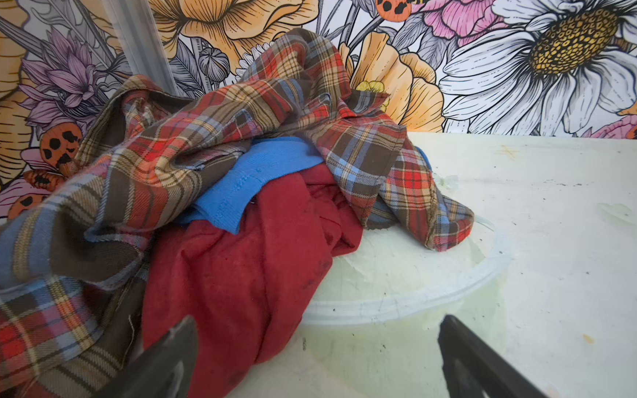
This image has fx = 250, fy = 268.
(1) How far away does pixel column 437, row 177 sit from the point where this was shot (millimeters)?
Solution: ~331 millimeters
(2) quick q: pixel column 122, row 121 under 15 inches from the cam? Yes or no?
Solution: yes
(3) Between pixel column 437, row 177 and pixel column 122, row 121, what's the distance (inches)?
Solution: ~15.1 inches
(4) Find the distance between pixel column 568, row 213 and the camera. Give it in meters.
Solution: ~0.284 meters
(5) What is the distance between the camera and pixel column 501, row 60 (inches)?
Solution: ~14.6 inches
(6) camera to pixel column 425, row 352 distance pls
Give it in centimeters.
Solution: ~18.3 centimeters
